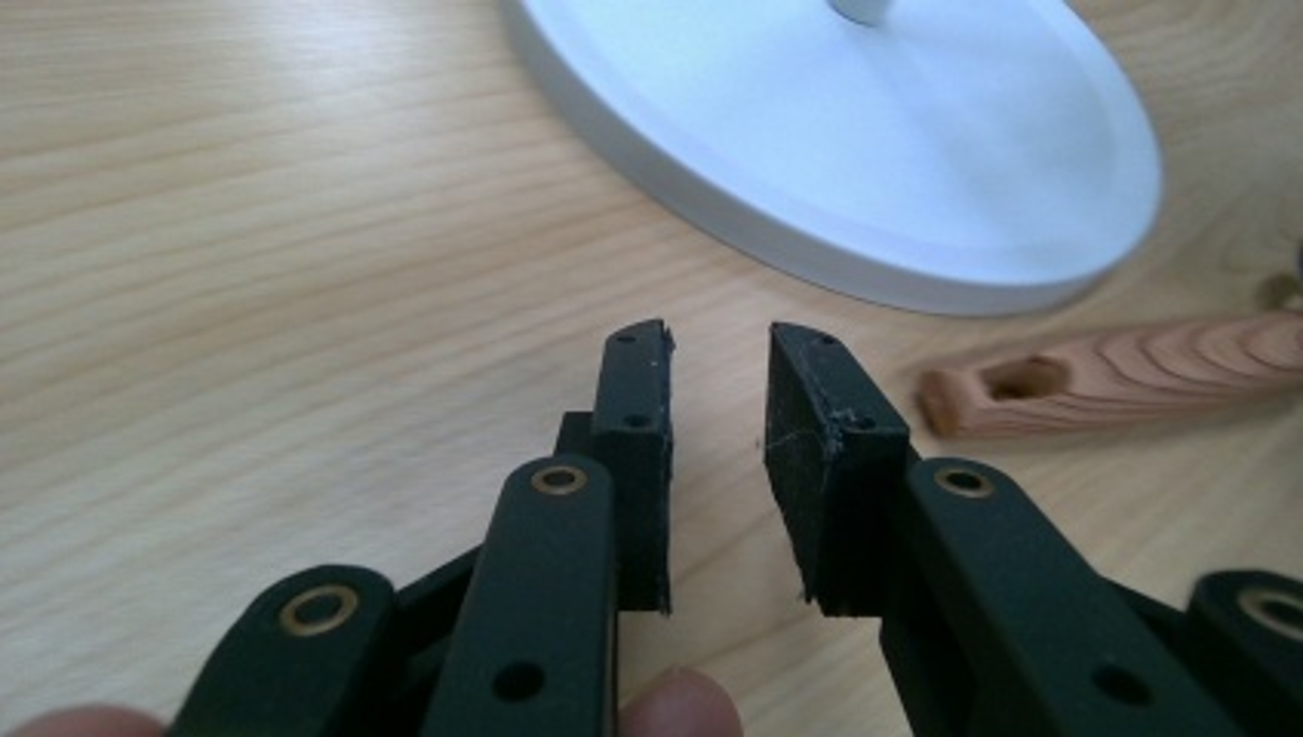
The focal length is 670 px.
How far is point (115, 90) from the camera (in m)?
0.12
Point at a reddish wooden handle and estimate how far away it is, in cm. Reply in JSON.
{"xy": [1169, 370], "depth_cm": 14.2}
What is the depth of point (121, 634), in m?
0.08
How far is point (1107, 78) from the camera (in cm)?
22.2
